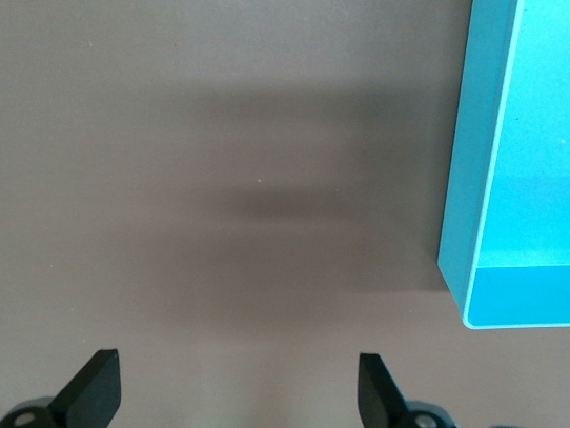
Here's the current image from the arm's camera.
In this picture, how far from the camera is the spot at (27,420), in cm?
It's about 10.3 centimetres away.
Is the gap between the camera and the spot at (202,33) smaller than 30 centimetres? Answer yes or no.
no
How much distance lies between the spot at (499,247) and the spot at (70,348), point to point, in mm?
roughly 566 millimetres
